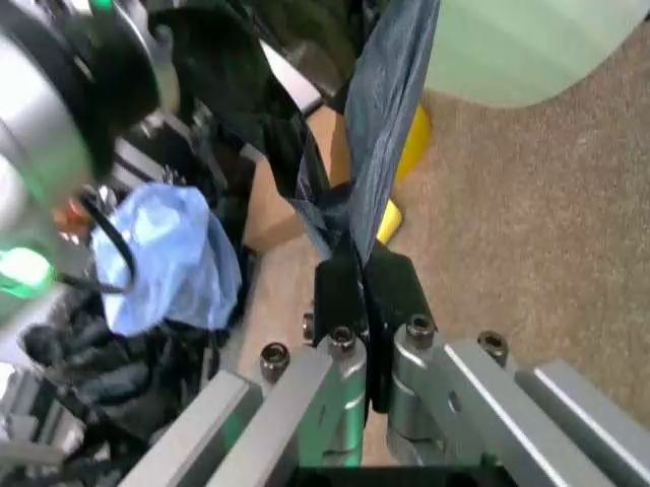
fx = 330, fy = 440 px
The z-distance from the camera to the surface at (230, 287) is 76.6 cm.
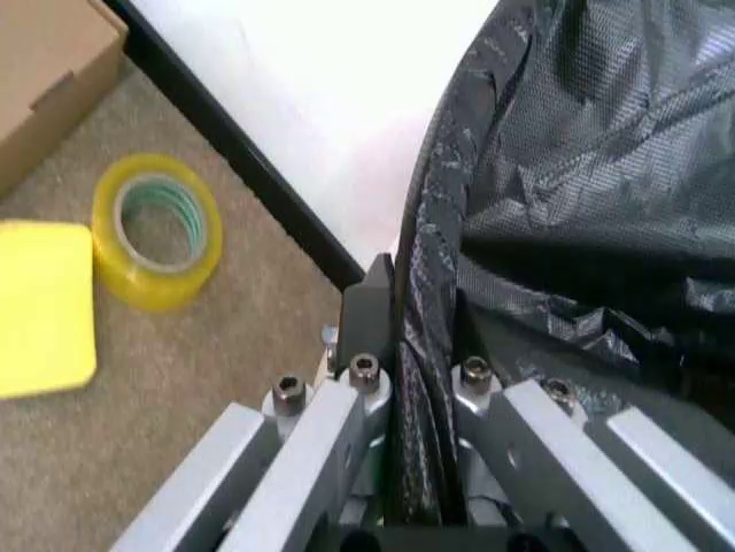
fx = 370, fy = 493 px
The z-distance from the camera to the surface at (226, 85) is 43.3 cm.
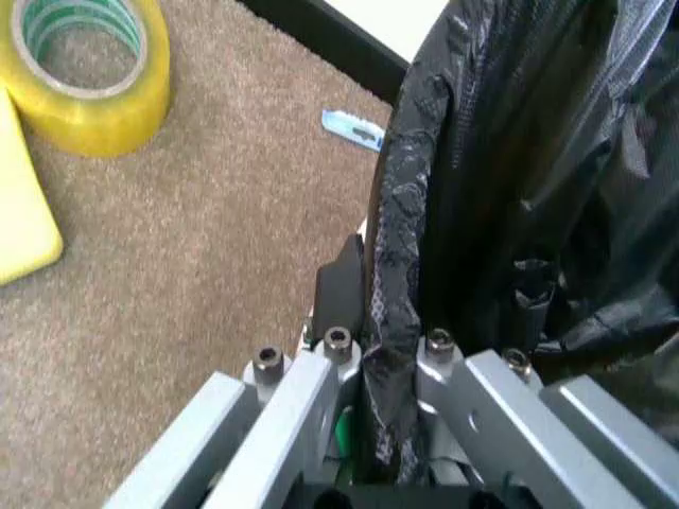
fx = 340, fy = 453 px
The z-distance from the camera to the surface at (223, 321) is 30.6 cm.
